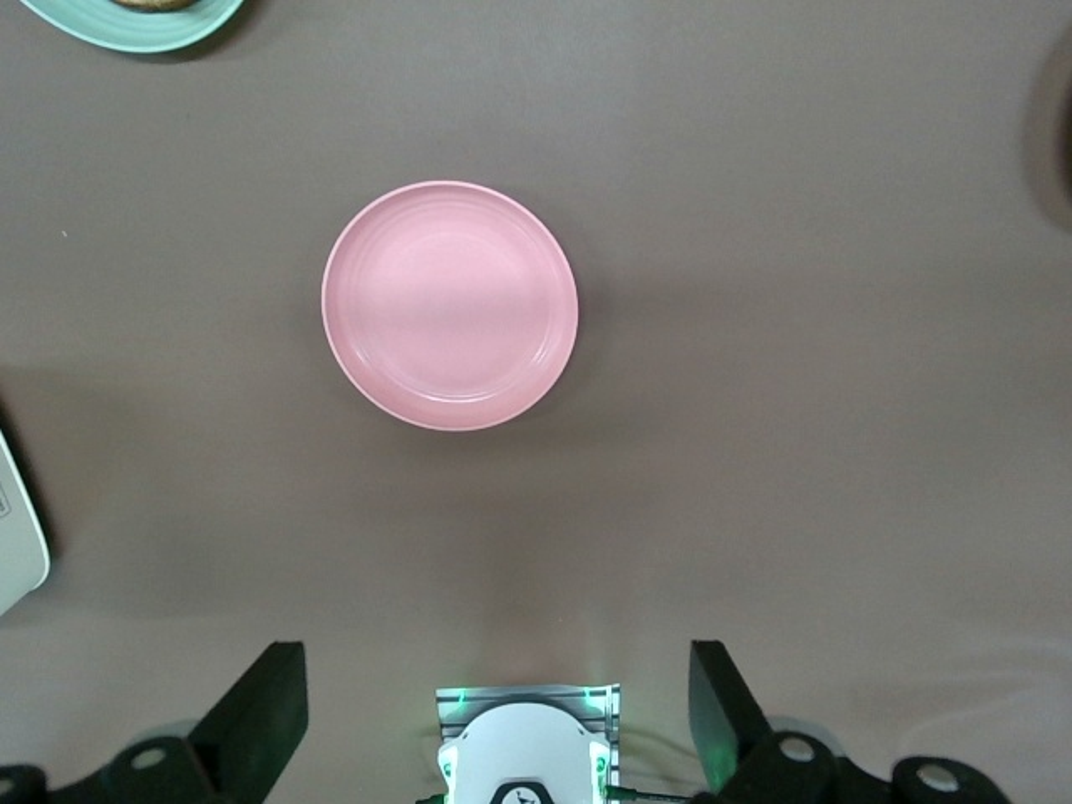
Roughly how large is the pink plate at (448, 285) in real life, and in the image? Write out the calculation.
True span: about 19.8 cm
Opposite edges: (322, 305), (577, 305)
Apparent span = 577 - 322 = 255 px
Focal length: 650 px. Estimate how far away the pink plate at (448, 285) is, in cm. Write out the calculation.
Distance = focal length * true span / apparent span = 650 * 19.8 / 255 = 50.5 cm
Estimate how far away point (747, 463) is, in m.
0.59
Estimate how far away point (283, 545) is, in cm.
61.3
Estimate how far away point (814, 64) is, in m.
0.46
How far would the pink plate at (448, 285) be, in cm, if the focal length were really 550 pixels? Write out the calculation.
Distance = focal length * true span / apparent span = 550 * 19.8 / 255 = 42.7 cm
